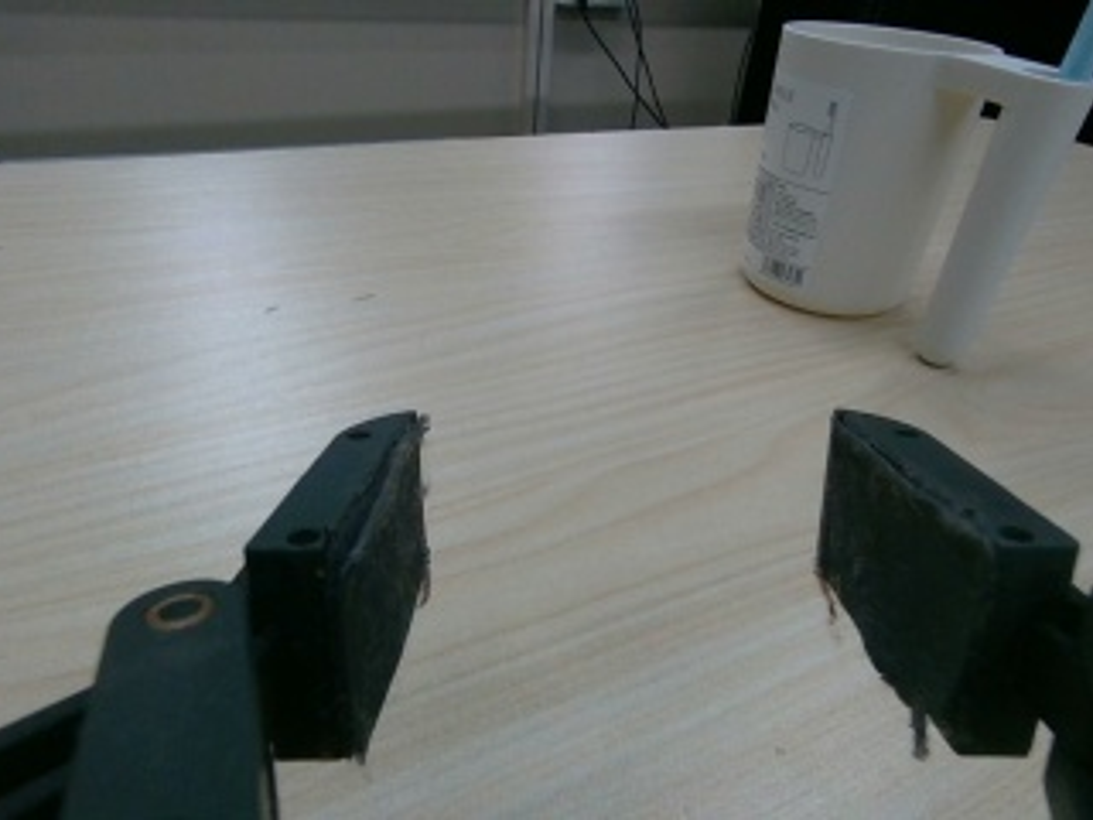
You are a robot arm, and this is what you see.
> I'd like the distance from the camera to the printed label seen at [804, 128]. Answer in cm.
26.1cm.
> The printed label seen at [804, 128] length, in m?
0.071m.
